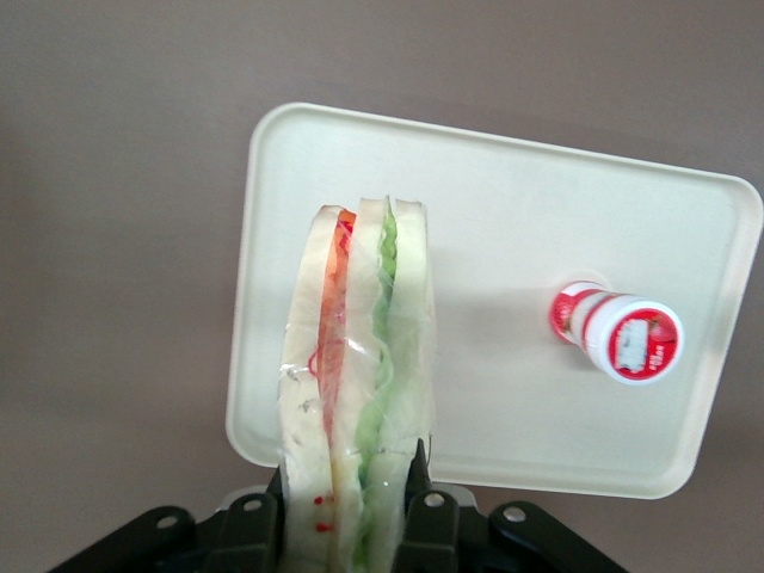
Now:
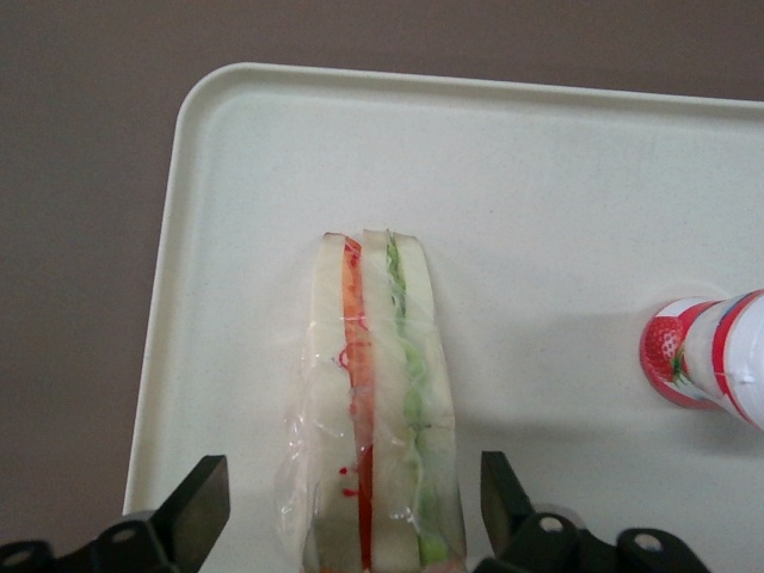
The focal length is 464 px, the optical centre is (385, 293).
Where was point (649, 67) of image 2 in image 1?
[583, 123]
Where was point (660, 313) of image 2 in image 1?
[564, 290]
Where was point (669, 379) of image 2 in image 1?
[562, 331]
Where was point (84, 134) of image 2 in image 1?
[173, 143]
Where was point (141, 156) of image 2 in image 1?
[220, 164]
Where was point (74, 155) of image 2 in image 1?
[167, 159]
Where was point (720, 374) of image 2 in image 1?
[583, 339]
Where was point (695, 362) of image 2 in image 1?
[574, 328]
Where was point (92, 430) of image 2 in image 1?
[198, 354]
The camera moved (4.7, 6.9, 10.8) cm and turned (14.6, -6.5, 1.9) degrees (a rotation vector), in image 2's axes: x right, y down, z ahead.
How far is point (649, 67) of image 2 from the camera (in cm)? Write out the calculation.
Match in image 1: (583, 123)
Lens distortion: small
Corrected for the turn = (583, 123) rotated by (-14.6, 6.5, -1.9) degrees = (630, 236)
Shift in y = 236 − 67 = 169 px
Pixels from centre = 236 − 293 = -57 px
Depth = (focal length × move down − pixels from centre × move ahead) / shift = (464 × 6.9 − (-57) × 10.8) / 169 = (3201.6 − (-615.6)) / 169 = 3817.2 / 169 = 22.6 cm
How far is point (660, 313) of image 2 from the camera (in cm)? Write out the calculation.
Match in image 1: (564, 290)
Lens distortion: small
Corrected for the turn = (564, 290) rotated by (-14.6, 6.5, -1.9) degrees = (636, 406)
Shift in y = 406 − 313 = 93 px
Pixels from centre = 406 − 293 = 113 px
Depth = (focal length × move down − pixels from centre × move ahead) / shift = (464 × 6.9 − 113 × 10.8) / 93 = (3201.6 − 1220.4) / 93 = 1981.2 / 93 = 21.3 cm
